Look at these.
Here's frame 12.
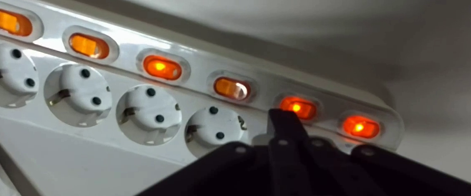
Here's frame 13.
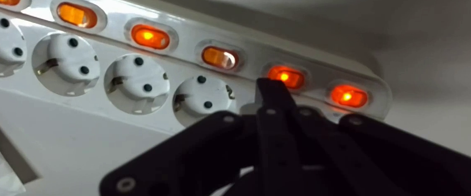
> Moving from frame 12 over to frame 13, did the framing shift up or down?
down
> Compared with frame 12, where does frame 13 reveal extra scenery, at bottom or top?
bottom
